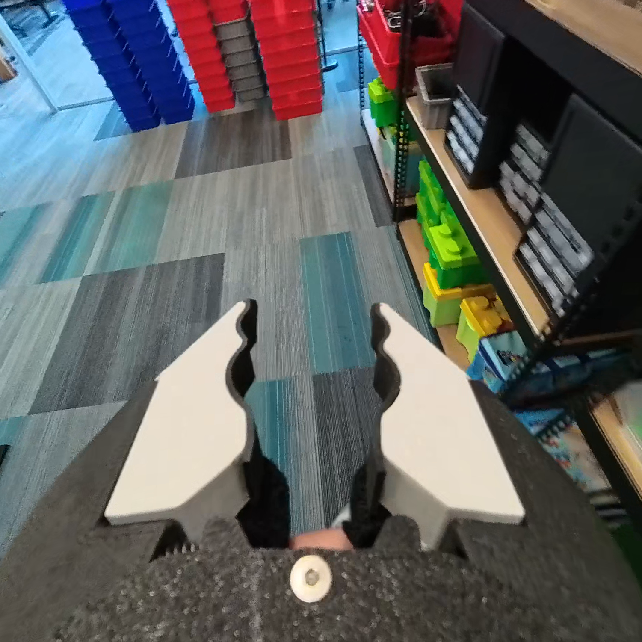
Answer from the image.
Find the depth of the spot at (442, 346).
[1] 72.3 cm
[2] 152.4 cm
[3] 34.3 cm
2
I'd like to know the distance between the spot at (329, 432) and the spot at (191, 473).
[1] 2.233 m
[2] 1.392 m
2
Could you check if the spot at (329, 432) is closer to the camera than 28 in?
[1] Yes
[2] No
2
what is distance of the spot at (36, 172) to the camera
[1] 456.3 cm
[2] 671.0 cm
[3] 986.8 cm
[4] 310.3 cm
4
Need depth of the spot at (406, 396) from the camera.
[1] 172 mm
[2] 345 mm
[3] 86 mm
3
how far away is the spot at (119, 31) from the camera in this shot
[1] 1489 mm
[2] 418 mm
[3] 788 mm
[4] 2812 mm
4
